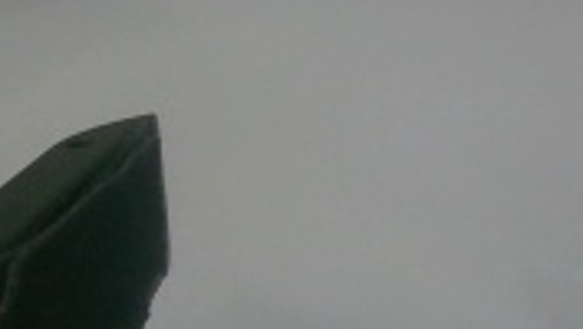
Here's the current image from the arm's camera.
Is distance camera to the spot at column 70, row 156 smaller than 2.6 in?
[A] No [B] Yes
[A] No
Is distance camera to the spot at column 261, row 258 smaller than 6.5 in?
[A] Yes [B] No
[B] No
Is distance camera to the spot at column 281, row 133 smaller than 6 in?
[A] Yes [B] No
[B] No
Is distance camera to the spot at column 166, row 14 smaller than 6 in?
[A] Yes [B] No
[B] No
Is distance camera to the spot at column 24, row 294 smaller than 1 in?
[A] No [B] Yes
[A] No
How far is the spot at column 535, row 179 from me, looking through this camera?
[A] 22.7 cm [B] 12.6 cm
[A] 22.7 cm
